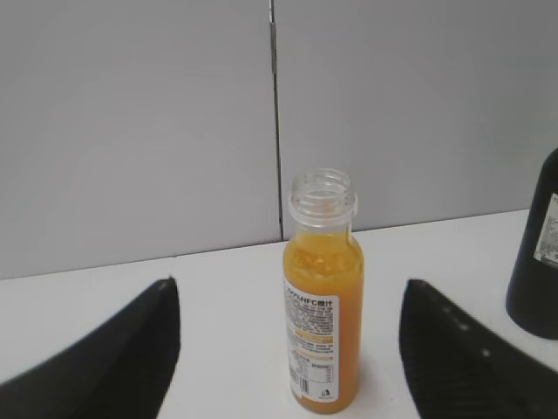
**What's the z-distance of the point at <373, 84> from the camera? A rough figure will do.**
42 cm

**Along the viewing direction, how far away is the point at <534, 58>? A rough figure will do.**
43 cm

**distance the point at <373, 84> and the point at <373, 13>
A rough figure will do.**
6 cm

**Work out whether the point at <517, 285> or the point at <326, 340> is the more distant one.**
the point at <517, 285>

**Need depth of the point at <73, 252> from the camera. A rough figure will do.**
46 cm

**need distance the point at <234, 65> to the point at <326, 340>
A rough figure will do.**
25 cm

**How long would a straight line from the point at <534, 58> to the point at <73, 252> be? A rough figure will do.**
51 cm

**At what distance from the camera does the point at <373, 13> appear? A rough figure will do.**
39 cm

